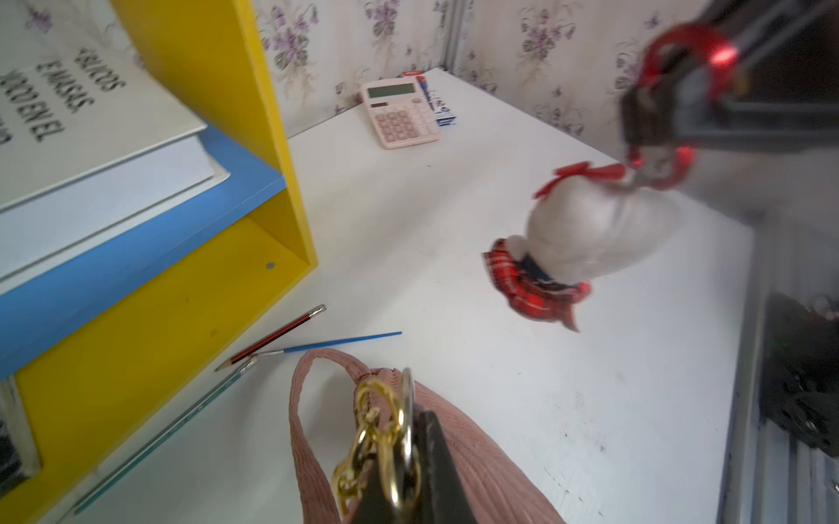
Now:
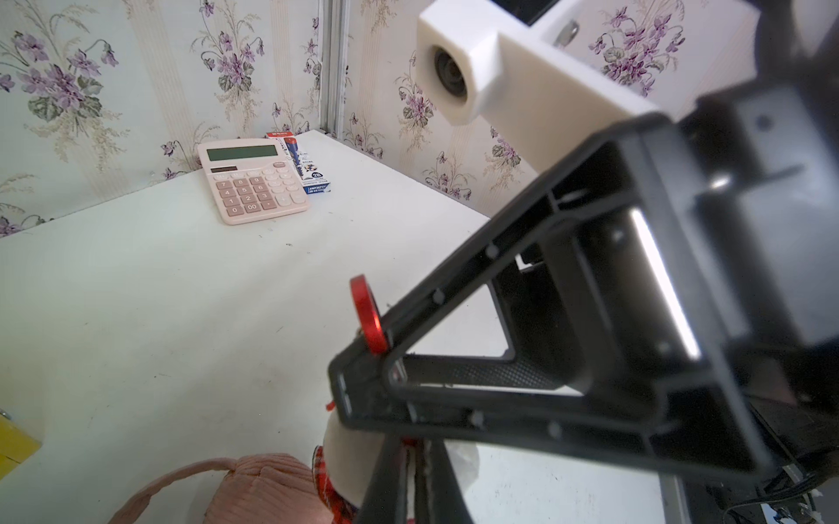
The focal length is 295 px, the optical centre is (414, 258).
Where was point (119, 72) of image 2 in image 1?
[318, 28]
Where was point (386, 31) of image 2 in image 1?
out of view
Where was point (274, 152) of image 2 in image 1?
[413, 90]
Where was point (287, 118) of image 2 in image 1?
[415, 57]
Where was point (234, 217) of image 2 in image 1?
[390, 143]
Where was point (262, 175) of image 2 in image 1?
[406, 110]
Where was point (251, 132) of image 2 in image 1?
[390, 72]
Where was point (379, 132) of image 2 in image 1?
[495, 67]
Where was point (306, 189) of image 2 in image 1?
[437, 121]
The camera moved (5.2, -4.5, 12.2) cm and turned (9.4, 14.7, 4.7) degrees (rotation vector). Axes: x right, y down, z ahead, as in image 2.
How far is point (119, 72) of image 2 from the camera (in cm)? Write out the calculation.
Match in image 1: (318, 28)
Lens distortion: small, but non-square pixels can throw off triangulation
Depth ≈ 36.7 cm
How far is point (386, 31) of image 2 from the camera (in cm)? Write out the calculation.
Match in image 1: out of view, so can't triangulate
Depth ≈ 58.5 cm
